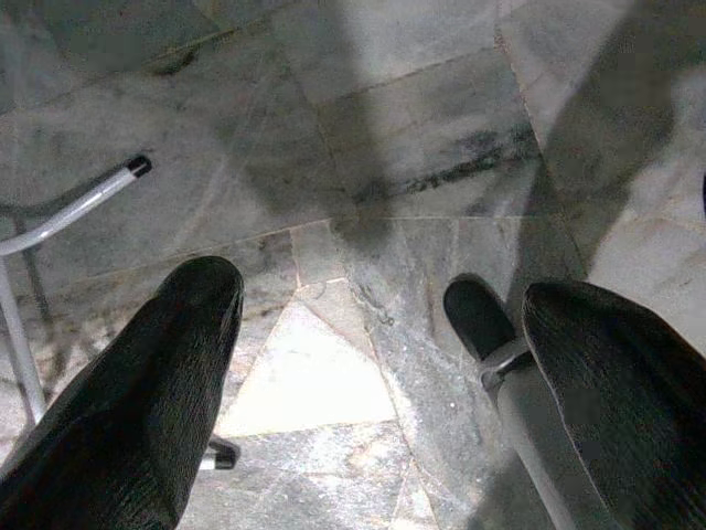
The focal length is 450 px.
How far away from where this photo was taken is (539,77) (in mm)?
582

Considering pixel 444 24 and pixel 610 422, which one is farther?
pixel 444 24

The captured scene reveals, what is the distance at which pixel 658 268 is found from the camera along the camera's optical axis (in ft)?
1.90

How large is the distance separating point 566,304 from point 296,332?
1.990 feet

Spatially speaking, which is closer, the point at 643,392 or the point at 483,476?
the point at 643,392

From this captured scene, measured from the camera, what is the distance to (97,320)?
2.426 ft

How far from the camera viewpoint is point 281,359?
2.228ft

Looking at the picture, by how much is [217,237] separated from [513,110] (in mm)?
460

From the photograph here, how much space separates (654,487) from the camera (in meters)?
0.06

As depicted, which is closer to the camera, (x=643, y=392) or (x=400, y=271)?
(x=643, y=392)

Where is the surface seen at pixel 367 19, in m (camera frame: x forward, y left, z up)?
(0.614, -0.020, 0.341)

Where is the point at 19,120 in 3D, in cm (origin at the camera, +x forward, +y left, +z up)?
(73.9, 55.5, 24.0)

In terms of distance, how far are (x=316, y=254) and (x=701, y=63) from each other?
552mm

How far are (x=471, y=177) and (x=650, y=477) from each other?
1.888 feet

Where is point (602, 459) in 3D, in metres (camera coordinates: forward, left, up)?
(0.073, -0.041, -0.032)

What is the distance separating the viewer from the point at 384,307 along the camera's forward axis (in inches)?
25.24

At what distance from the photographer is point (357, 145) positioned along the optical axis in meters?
0.63

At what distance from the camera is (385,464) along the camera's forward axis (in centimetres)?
65.8

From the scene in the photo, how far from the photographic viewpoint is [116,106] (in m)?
0.70

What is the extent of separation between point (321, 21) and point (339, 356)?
479 mm

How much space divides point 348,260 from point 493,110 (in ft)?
0.93
